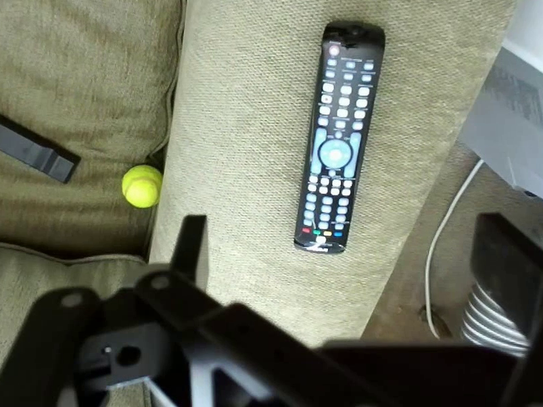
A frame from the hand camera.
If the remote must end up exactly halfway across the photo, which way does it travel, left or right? left
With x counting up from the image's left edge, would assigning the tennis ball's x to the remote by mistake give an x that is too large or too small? too small
